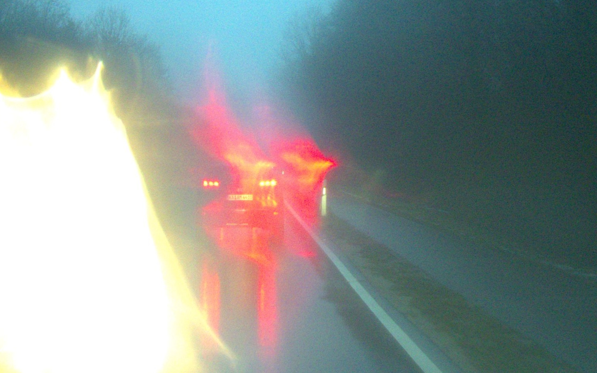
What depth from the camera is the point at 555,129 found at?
39.7 meters

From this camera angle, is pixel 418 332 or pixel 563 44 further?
pixel 563 44

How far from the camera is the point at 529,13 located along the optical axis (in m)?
37.7

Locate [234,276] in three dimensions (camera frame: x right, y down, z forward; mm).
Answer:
(-1208, 1685, 25406)

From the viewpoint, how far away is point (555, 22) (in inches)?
1498

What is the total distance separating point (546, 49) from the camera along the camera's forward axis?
39.5 m

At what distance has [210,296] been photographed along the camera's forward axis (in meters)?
25.5

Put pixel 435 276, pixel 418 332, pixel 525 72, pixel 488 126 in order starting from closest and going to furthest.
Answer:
pixel 418 332
pixel 435 276
pixel 525 72
pixel 488 126

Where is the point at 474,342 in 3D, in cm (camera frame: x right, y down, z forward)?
(159, 140, 1222)

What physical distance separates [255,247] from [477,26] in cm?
2498

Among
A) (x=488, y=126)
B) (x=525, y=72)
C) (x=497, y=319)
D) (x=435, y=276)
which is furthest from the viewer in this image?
(x=488, y=126)

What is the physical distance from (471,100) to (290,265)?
2458 centimetres

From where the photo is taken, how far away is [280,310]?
2539 cm

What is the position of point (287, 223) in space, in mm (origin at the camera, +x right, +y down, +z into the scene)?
(-203, 691, 25501)

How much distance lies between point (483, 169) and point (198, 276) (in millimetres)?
24551

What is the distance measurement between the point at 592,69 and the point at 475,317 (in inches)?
865

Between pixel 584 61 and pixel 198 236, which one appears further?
pixel 584 61

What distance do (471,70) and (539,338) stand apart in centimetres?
3691

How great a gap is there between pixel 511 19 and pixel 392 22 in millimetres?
6456

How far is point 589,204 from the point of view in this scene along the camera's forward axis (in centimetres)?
3559

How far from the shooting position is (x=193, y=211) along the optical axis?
25.4 m

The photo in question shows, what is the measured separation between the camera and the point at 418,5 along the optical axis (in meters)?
48.1

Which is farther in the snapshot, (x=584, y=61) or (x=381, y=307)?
(x=584, y=61)
